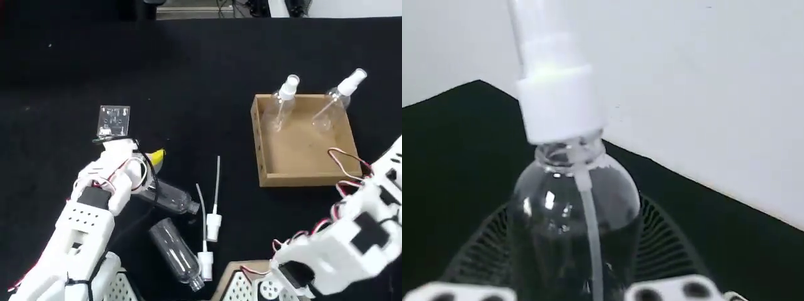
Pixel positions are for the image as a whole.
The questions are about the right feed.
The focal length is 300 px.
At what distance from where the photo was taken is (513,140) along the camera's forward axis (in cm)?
33.3

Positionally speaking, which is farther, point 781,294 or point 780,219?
point 780,219

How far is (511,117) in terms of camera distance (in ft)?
1.206

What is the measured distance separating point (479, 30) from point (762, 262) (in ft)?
1.374

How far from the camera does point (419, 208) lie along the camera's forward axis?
25.3 centimetres

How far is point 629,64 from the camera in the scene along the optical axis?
0.319 m

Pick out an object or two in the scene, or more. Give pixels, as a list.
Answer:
- clear bottle [571,216]

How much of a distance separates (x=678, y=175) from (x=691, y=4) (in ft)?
0.519

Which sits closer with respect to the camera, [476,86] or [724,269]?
[724,269]

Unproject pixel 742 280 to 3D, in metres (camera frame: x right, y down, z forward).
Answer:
(0.103, 0.096, 0.229)

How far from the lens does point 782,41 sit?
0.243 meters

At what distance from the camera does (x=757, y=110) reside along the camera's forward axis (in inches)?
10.92

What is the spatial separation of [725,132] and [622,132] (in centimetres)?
11.3

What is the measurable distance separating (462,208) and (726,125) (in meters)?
0.253

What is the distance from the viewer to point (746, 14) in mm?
246

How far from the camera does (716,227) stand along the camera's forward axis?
0.867 feet

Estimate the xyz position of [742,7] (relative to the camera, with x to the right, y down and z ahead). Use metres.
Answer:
(0.111, -0.115, 0.245)

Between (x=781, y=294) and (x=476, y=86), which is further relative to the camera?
(x=476, y=86)
